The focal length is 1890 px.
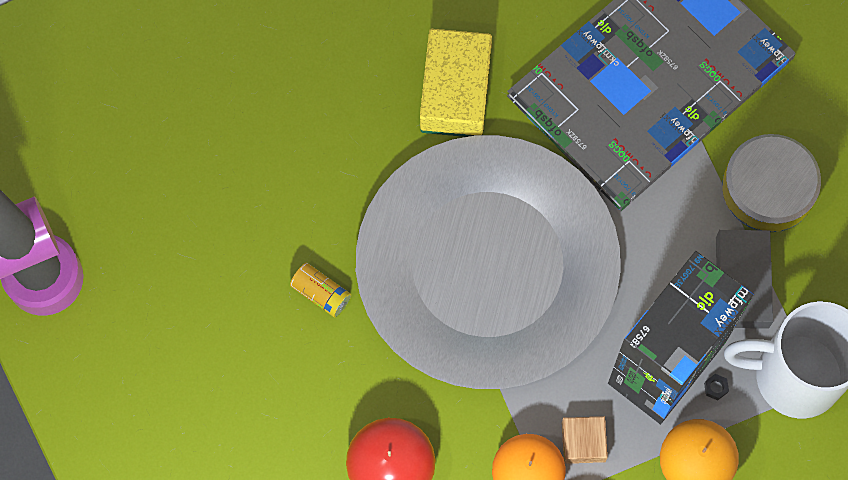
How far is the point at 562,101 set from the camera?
68.47 inches

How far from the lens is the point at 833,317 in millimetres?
1603

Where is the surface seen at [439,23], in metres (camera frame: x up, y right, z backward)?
(0.204, 0.015, -1.780)

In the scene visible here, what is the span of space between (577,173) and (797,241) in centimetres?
20.9

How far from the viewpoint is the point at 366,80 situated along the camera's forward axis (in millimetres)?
1763

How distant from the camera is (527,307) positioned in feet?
5.549

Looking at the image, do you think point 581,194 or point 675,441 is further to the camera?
point 581,194

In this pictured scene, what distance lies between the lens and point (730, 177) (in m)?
1.693

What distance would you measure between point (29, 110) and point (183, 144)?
0.489 ft

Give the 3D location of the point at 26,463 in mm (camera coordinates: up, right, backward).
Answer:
(-293, -522, -2475)

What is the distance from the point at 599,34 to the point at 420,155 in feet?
0.675

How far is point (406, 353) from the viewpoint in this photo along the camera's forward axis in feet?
5.472

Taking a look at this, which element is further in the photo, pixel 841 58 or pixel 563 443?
pixel 841 58

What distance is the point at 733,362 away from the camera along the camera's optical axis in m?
1.636

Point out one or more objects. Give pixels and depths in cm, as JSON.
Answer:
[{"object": "block", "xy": [584, 439], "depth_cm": 163.5}, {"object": "box", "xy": [678, 337], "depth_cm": 151.6}]

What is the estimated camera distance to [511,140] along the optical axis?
172.5cm

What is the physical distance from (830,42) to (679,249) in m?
0.252
